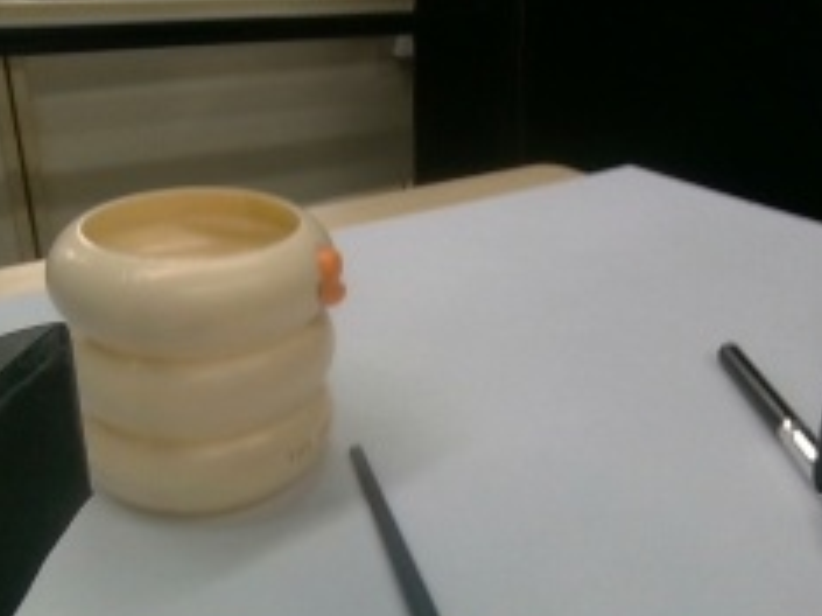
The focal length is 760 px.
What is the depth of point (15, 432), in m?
0.076
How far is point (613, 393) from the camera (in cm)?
36.2
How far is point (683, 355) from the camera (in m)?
0.397
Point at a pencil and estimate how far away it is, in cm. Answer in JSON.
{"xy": [414, 586], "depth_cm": 24.5}
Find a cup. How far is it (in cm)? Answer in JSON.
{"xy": [190, 271], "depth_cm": 24.0}
